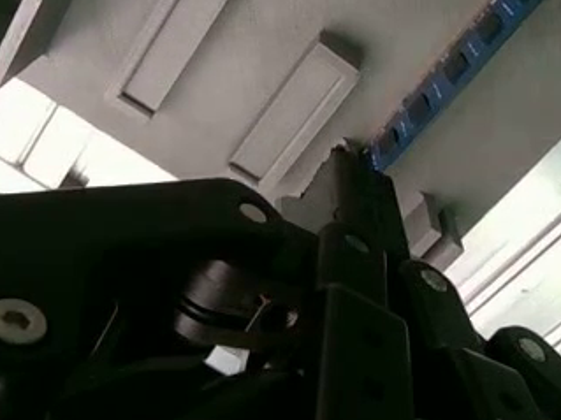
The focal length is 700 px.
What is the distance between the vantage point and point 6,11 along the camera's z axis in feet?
0.76

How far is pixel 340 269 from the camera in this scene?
11.1 cm

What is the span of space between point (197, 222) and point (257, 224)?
12 millimetres

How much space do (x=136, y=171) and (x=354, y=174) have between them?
0.13 metres

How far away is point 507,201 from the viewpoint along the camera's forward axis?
0.26m

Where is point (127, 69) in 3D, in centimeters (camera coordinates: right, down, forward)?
(-4.9, -4.5, 22.7)

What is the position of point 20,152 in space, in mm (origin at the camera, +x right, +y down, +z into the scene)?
(-98, -22, 267)

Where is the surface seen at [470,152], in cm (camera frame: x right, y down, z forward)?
(6.7, -2.0, 24.7)

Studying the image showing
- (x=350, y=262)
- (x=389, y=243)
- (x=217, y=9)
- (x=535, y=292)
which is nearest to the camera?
(x=350, y=262)

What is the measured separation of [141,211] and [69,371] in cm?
3.3

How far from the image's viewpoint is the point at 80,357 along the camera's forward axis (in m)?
0.08

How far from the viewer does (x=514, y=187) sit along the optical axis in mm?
253

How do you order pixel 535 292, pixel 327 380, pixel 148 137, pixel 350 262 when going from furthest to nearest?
pixel 535 292
pixel 148 137
pixel 350 262
pixel 327 380

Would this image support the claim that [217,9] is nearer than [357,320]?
No

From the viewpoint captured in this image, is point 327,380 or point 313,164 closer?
point 327,380

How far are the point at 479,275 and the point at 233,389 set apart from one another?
21.3 centimetres

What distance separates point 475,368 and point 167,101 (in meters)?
0.17

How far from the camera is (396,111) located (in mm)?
239

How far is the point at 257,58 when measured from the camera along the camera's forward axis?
0.772 ft

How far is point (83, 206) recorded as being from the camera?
0.324 ft

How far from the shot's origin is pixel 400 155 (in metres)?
0.25

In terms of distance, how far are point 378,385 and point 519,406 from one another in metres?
0.02

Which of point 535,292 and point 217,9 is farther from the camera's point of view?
point 535,292
